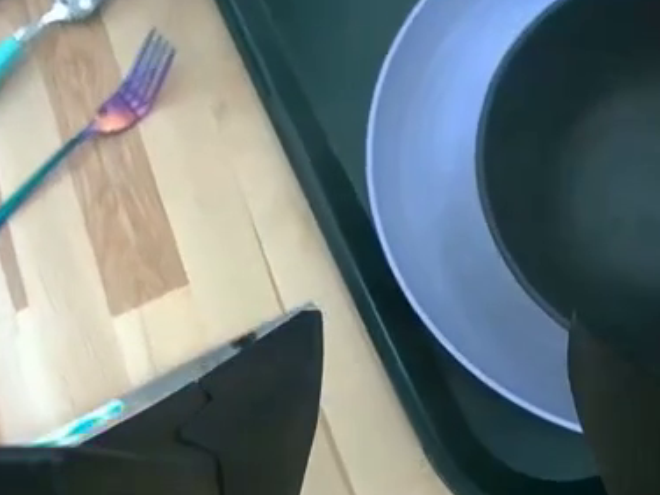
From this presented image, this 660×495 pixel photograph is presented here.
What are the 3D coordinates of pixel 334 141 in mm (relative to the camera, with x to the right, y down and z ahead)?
(3, -56, 306)

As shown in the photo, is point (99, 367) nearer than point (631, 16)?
No

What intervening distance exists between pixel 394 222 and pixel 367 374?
0.077m

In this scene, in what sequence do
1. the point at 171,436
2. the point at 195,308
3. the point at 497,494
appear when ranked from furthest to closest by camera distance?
the point at 195,308
the point at 497,494
the point at 171,436

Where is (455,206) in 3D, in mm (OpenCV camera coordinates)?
(61, -20, 275)

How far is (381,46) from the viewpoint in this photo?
1.016ft

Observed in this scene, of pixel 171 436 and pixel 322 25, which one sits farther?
pixel 322 25

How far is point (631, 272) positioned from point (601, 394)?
0.595 feet

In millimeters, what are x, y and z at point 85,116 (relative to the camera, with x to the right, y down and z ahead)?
(-141, -76, 347)

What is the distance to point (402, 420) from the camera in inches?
10.76

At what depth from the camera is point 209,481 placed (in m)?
0.059

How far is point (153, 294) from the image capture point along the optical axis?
0.315 m

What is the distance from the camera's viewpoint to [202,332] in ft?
0.999

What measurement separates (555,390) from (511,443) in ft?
0.123

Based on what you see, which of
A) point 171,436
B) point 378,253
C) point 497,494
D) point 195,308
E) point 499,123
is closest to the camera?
point 171,436

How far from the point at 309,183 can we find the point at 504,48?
0.122 m

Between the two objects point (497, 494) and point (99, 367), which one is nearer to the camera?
point (497, 494)

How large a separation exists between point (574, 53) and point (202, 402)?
0.210 metres

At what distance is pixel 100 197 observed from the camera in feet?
1.096

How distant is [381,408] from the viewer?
0.908 feet

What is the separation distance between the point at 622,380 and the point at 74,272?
30.7cm

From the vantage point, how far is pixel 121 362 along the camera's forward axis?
31.2 cm

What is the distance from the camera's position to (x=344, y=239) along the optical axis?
0.915ft
